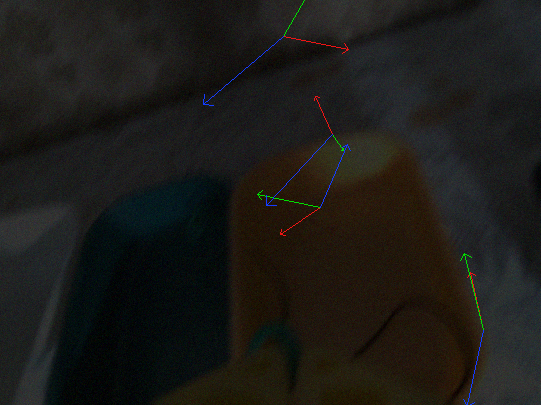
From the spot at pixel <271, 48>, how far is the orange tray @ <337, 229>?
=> Approximately 31.2 centimeters
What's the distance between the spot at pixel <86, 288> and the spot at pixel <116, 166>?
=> Approximately 23.5 centimeters
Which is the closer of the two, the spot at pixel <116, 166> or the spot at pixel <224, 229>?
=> The spot at pixel <224, 229>
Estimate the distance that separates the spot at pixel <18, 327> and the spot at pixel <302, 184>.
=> Approximately 35.3 centimeters
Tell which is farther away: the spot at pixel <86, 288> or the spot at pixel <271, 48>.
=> The spot at pixel <271, 48>
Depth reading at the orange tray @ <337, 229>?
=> Approximately 40.0 centimeters
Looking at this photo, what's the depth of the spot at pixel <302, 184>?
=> Approximately 41.7 centimeters
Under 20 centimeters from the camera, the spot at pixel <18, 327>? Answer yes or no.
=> No
